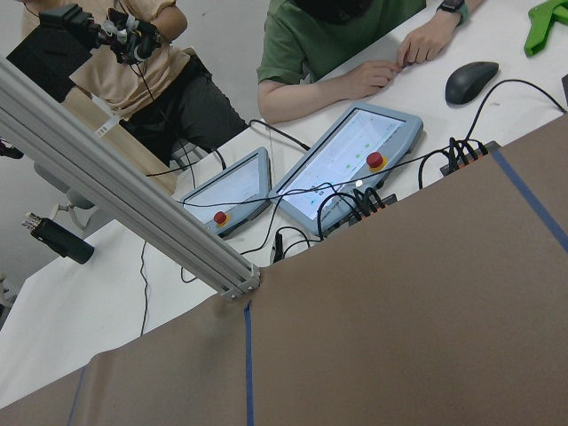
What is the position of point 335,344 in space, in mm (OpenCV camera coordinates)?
(59, 159, 489)

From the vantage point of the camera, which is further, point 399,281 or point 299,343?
point 299,343

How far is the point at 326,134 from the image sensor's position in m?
0.901

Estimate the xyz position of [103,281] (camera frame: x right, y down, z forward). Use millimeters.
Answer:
(-529, 204, 1194)

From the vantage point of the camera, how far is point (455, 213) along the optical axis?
50.0cm

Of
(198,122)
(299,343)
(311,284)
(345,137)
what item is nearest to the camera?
(299,343)

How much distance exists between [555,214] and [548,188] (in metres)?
0.036

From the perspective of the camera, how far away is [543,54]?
2.346 ft

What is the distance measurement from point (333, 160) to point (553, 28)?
0.460 meters

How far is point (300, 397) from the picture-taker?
0.474 m

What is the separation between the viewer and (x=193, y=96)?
1.480 meters

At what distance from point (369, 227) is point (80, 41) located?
84.2 centimetres

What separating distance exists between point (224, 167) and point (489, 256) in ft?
2.714

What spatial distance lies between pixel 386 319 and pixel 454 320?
7.6 centimetres

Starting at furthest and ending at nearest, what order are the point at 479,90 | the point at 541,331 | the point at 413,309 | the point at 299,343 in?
1. the point at 479,90
2. the point at 299,343
3. the point at 413,309
4. the point at 541,331

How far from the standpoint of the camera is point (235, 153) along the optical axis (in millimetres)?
1188

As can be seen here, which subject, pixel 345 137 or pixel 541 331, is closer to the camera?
pixel 541 331

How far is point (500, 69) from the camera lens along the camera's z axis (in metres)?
0.756

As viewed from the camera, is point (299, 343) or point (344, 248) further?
point (344, 248)

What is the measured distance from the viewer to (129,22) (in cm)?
108.1

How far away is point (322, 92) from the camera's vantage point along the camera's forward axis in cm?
100.5

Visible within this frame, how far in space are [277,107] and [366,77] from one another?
0.258 meters

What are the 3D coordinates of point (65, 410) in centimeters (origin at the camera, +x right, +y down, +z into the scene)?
(-39.5, 35.7, 73.4)
